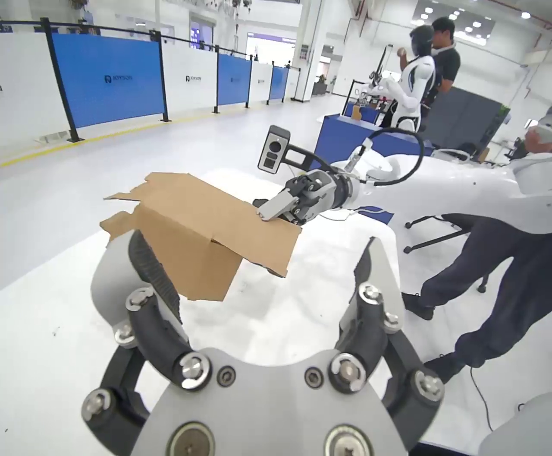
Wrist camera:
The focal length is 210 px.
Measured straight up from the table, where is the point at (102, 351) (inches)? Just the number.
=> 0.0
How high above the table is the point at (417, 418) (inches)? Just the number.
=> 9.4
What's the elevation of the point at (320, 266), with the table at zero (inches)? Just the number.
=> 0.0
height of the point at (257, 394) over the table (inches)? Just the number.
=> 9.5
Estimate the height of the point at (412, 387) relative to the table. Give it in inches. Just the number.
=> 9.4
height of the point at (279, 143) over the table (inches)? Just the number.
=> 8.6
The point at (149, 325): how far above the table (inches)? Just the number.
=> 9.3
